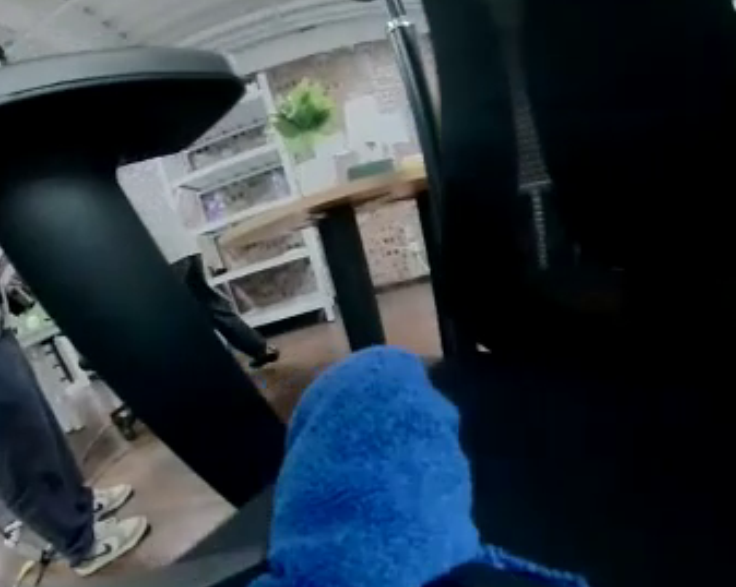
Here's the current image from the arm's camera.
Comparing the surface at 514,169 with the blue cloth @ 372,507, the nearer to the camera is the blue cloth @ 372,507.
From the viewpoint, the surface at 282,81 is farther than the surface at 81,188 by approximately 270.4 centimetres.
The direct distance between the surface at 514,169 and the blue cloth @ 372,507 works out to 21.2 centimetres.
By my estimate, the surface at 309,282 is 297.5 centimetres from the camera.
Measured point to point, the surface at 544,199 and the surface at 282,81 are 332.0 centimetres apart.
